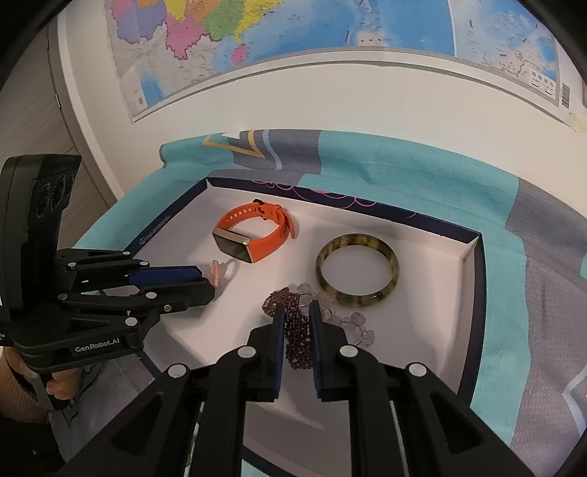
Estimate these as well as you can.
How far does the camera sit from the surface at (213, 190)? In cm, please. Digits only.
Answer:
26.0
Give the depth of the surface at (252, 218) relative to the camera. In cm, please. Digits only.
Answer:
22.7
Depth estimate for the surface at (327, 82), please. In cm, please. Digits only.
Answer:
21.2
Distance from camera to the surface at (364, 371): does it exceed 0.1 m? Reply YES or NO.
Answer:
NO
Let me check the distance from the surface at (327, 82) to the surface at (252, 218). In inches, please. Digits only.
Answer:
7.5
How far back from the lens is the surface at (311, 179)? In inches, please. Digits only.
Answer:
10.2
